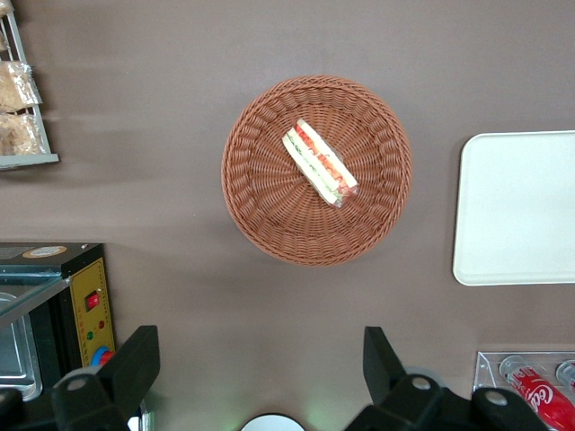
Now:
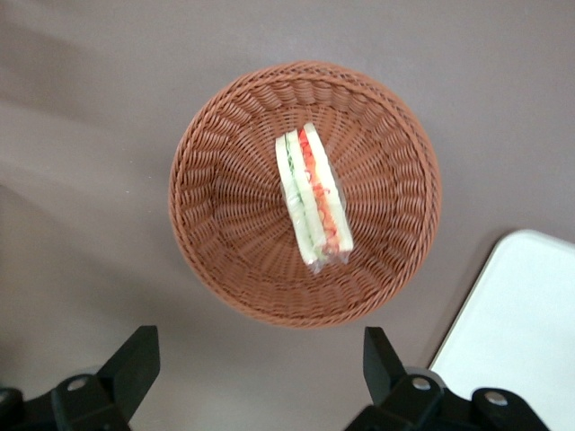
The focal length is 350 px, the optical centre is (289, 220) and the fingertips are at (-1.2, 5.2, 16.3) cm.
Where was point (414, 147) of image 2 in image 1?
[373, 107]
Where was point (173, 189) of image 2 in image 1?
[228, 196]
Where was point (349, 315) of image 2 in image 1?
[376, 238]
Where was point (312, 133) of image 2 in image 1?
[304, 124]
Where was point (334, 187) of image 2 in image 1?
[331, 151]
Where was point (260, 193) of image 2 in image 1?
[284, 179]
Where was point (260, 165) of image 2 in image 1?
[278, 160]
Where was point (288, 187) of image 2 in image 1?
[301, 163]
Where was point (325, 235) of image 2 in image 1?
[336, 182]
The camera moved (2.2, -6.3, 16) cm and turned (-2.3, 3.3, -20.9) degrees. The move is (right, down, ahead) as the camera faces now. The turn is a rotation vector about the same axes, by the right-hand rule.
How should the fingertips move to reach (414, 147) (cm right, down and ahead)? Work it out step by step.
Match in image 1: (373, 107)
Lens distortion: small
Without the rotation = (373, 107) rotated by (2.3, -3.3, 20.9) degrees = (390, 127)
Disparity in x = 390 − 414 = -24 px
Pixels from centre = 390 − 289 = 101 px
Depth = (focal length × move right − pixels from centre × move ahead) / disparity = (350 × 2.2 − 101 × 16) / (-24) = (770 − 1616) / (-24) = -846 / (-24) = 35.2 cm
Right of the camera = (x − centre x) × depth / focal length = (414 − 289) × 35.2 / 350 = 12.6 cm
Down from the camera = (y − centre y) × depth / focal length = (147 − 220) × 35.2 / 350 = -7.3 cm
Offset = (right, down, depth) − fingertips = (12.6, -7.3, 35.2) − (-1.2, 5.2, 16.3) = (13.8, -12.5, 18.9) cm
Would the fingertips close on that exact spot? no
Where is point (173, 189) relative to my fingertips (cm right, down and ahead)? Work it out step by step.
Match in image 1: (228, 196)
Lens distortion: small
Without the rotation = (228, 196) rotated by (2.3, -3.3, 20.9) degrees = (222, 158)
Disparity in x = 222 − 173 = 49 px
Pixels from centre = 222 − 289 = -67 px
Depth = (focal length × move right − pixels from centre × move ahead) / disparity = (350 × 2.2 − (-67) × 16) / 49 = (770 − (-1072)) / 49 = 1842 / 49 = 37.6 cm
Right of the camera = (x − centre x) × depth / focal length = (173 − 289) × 37.6 / 350 = -12.5 cm
Down from the camera = (y − centre y) × depth / focal length = (189 − 220) × 37.6 / 350 = -3.3 cm
Offset = (right, down, depth) − fingertips = (-12.5, -3.3, 37.6) − (-1.2, 5.2, 16.3) = (-11.3, -8.5, 21.3) cm
Would the fingertips close on that exact spot? no
